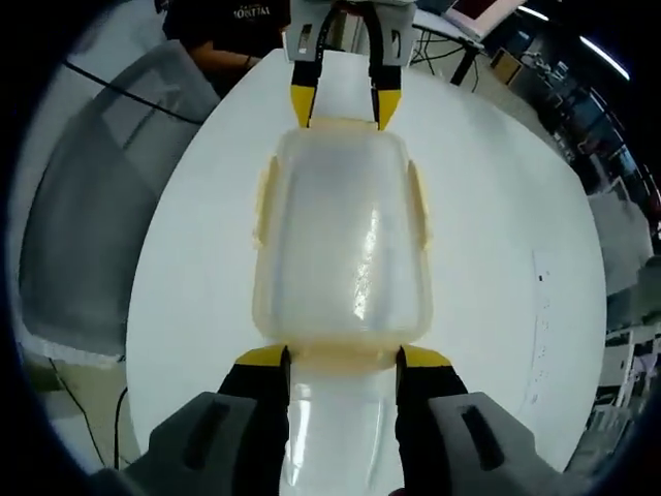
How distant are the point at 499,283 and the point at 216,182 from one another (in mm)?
387

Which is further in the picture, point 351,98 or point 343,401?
point 351,98

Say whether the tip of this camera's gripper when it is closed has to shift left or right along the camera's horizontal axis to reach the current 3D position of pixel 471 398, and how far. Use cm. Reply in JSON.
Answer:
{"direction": "right", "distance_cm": 3.4}

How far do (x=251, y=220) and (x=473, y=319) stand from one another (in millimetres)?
278

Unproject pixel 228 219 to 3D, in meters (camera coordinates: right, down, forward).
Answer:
(-0.120, -0.035, 0.216)

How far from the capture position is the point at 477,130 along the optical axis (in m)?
0.330

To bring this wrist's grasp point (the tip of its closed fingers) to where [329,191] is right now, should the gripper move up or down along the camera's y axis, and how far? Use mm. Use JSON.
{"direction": "up", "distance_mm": 109}

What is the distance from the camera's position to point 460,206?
10.20 inches

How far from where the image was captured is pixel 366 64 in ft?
1.169

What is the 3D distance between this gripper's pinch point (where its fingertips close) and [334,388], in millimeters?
94

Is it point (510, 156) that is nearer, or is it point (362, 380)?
point (362, 380)

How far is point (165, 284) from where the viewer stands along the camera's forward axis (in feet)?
0.609

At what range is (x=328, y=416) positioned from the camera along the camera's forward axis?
170mm

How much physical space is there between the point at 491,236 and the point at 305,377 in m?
0.292

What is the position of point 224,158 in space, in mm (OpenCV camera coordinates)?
(-149, -121, 239)

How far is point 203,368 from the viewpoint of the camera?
0.549 ft

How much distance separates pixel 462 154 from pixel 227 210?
355mm

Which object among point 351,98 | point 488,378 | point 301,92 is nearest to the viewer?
point 301,92

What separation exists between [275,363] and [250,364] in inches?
0.45

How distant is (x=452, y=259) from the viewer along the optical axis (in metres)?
0.234

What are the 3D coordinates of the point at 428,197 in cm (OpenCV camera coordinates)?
(11.3, -6.7, 25.5)

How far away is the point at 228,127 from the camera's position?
25.6 centimetres

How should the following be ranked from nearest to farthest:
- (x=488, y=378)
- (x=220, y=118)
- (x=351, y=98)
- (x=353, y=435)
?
(x=353, y=435)
(x=488, y=378)
(x=220, y=118)
(x=351, y=98)

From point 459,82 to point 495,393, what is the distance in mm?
866

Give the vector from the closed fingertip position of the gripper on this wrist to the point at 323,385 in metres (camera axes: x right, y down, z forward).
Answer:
(-0.026, 0.073, 0.052)

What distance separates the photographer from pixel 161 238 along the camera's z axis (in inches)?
7.85

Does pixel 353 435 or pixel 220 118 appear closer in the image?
pixel 353 435
